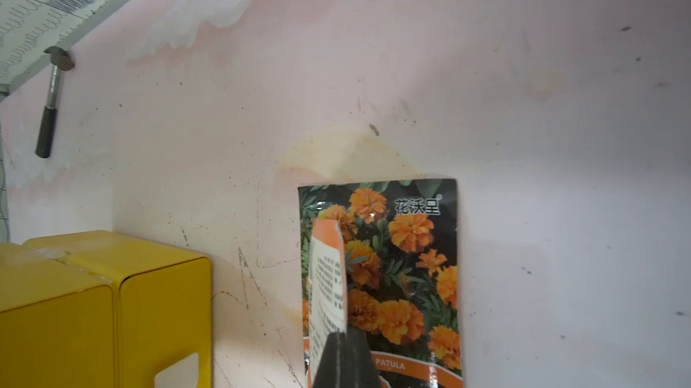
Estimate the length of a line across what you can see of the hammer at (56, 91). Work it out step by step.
Actual size ~ 14.6 cm
Edges: (51, 146), (60, 48)
Apparent size = sqrt((60 - 51)**2 + (146 - 48)**2) = 98 px
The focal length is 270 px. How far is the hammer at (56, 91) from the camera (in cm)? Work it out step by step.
Depth = focal length * actual size / apparent size = 270 * 14.6 / 98 = 40.2 cm
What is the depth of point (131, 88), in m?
0.320
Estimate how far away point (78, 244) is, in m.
0.275
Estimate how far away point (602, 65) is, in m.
0.126
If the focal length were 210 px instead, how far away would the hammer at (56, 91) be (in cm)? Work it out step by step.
Depth = focal length * actual size / apparent size = 210 * 14.6 / 98 = 31.3 cm
